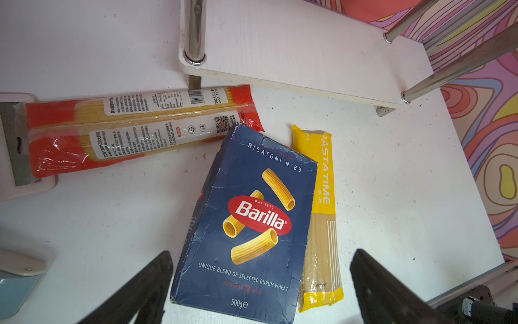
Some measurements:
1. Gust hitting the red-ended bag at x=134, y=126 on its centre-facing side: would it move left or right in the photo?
Left.
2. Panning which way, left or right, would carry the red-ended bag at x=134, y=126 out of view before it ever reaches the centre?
Right.
